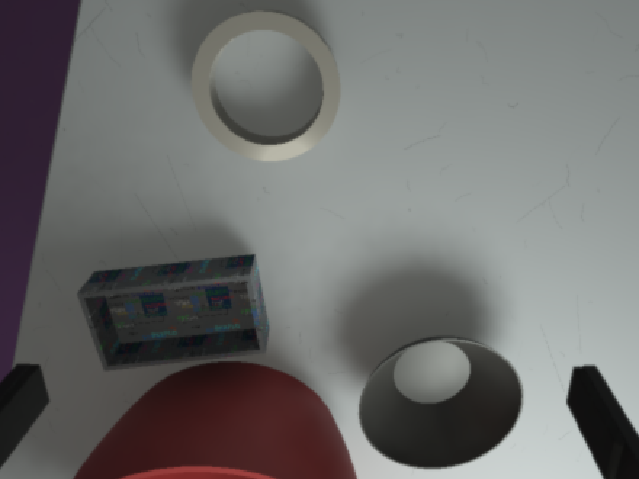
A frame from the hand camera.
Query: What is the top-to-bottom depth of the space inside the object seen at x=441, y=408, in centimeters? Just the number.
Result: 4.5
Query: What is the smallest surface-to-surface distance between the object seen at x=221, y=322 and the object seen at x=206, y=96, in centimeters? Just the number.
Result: 8.6
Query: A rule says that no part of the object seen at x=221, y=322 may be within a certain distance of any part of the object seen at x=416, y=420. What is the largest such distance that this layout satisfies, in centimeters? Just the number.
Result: 8.3
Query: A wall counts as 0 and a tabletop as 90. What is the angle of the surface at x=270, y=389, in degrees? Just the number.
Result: 13
